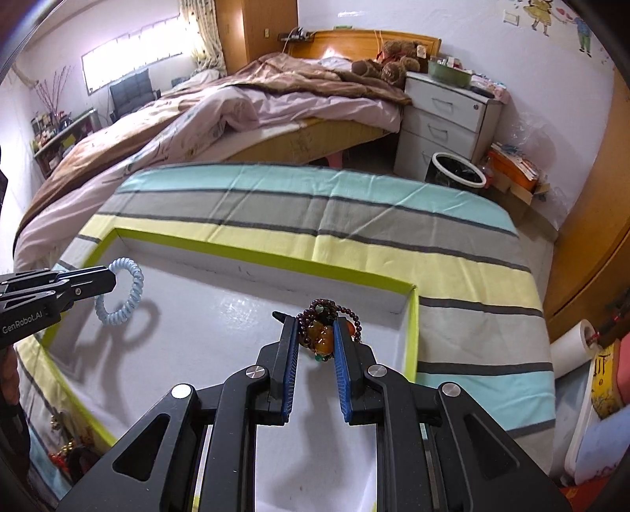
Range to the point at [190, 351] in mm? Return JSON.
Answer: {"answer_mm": 143}
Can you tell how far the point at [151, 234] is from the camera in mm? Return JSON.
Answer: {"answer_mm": 180}
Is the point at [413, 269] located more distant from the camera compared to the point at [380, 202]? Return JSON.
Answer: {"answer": false}
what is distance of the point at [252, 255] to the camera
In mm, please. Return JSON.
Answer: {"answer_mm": 161}
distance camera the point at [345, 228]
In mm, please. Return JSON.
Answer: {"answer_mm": 214}
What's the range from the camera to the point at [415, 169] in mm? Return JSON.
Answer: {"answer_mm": 1086}
